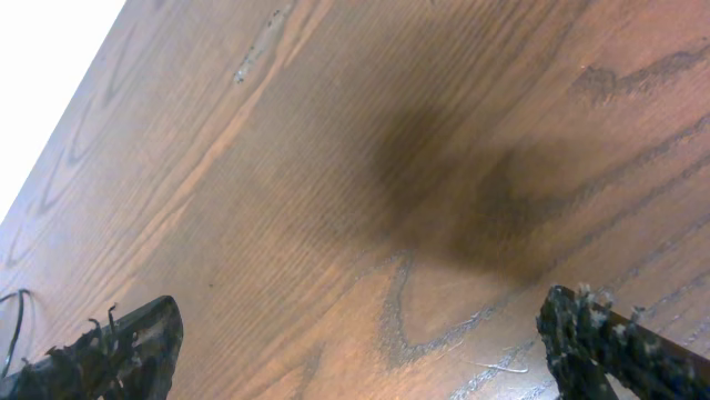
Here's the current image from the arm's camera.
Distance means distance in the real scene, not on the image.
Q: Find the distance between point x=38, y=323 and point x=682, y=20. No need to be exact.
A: Straight line: 0.64 m.
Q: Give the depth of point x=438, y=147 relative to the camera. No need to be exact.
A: Close to 0.21 m.
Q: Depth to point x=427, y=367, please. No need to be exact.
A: Depth: 0.19 m.
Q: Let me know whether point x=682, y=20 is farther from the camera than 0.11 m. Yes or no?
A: yes
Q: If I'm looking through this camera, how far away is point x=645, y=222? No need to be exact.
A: Roughly 0.15 m.
